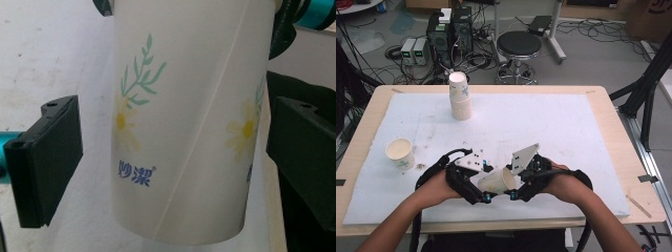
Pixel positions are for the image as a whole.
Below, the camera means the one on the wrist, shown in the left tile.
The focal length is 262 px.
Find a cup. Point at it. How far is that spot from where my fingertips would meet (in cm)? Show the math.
Where the fingertips would meet: pixel (175, 122), depth ≈ 11.2 cm
Cup: pixel (185, 114), depth ≈ 7.3 cm
Ahead = object depth − fingertip depth = 7.3 − 11.2 = -3.9 cm
Right of the fingertips ≈ -0.1 cm
Down from the fingertips ≈ -0.5 cm
Distance = √(ahead² + right² + down²) = √((-3.9)² + (-0.1)² + (-0.5)²) = 3.9 cm
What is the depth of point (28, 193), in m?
0.068
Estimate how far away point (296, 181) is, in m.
0.081
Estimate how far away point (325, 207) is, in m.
0.068
